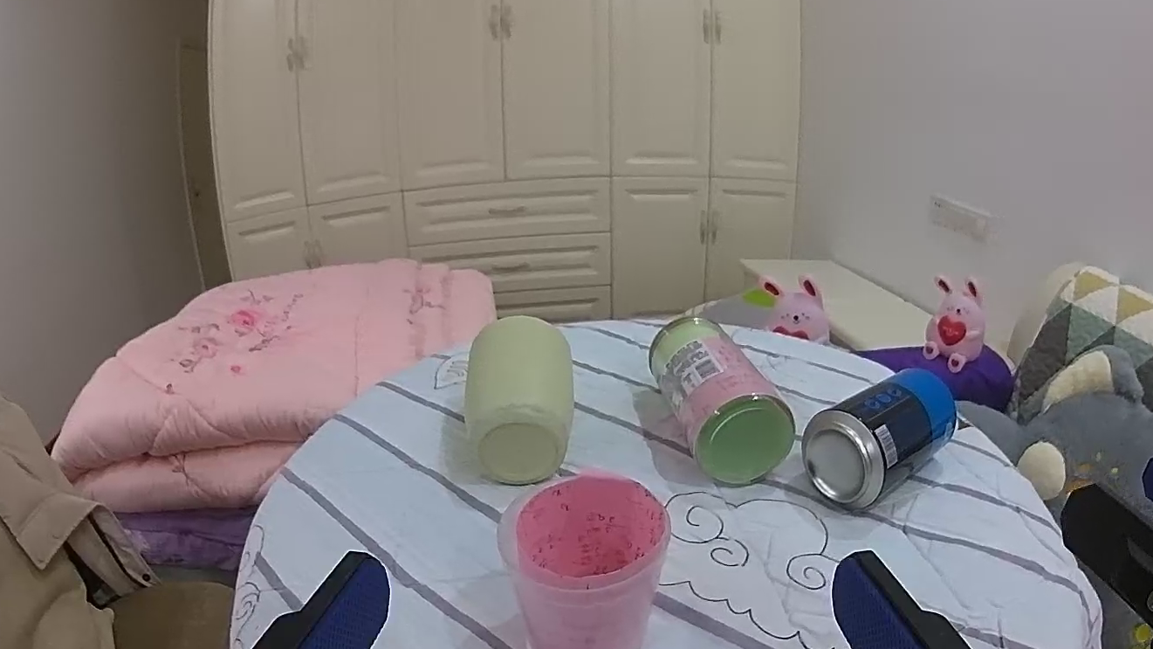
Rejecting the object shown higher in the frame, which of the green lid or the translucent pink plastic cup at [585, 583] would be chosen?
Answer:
the translucent pink plastic cup
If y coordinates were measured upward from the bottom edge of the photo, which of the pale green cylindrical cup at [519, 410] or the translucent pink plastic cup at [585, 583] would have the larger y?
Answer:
the pale green cylindrical cup
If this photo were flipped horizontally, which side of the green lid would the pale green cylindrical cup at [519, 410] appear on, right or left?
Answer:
right
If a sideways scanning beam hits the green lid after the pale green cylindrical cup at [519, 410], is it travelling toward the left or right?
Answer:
right
